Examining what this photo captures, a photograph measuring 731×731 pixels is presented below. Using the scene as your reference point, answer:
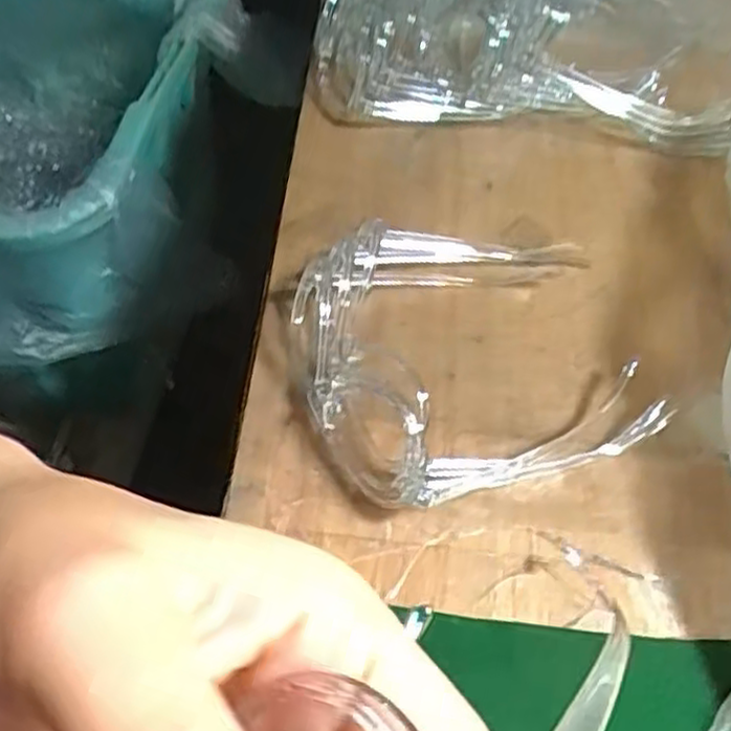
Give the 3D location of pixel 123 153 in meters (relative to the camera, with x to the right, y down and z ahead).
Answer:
(-0.192, -0.168, 0.616)

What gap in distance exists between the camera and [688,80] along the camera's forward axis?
1.701ft

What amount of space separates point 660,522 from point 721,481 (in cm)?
4.1

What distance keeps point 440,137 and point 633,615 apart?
297 mm

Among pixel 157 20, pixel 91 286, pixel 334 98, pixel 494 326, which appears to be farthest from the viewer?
pixel 157 20

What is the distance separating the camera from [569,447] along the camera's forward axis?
0.36m

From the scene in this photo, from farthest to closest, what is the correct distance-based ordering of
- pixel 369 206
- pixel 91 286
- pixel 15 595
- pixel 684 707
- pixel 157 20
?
pixel 157 20
pixel 91 286
pixel 369 206
pixel 684 707
pixel 15 595

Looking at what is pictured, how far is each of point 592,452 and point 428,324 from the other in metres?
0.11

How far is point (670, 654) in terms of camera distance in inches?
12.40

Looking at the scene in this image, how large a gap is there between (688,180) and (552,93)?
0.10 meters

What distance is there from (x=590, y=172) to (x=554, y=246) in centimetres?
9.2

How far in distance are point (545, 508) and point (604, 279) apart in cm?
14.7

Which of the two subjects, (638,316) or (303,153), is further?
(303,153)

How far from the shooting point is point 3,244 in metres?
0.57

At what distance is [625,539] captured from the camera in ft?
1.13

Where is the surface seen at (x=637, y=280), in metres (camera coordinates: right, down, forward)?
(0.151, -0.047, 0.432)

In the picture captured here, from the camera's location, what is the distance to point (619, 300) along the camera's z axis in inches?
16.69

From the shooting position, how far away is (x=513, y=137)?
18.96 inches

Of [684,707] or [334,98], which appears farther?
[334,98]

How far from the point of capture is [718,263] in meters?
0.43

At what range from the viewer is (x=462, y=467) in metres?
0.34

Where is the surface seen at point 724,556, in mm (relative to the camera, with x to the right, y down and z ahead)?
(159, 84, 344)

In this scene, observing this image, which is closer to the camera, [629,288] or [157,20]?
[629,288]
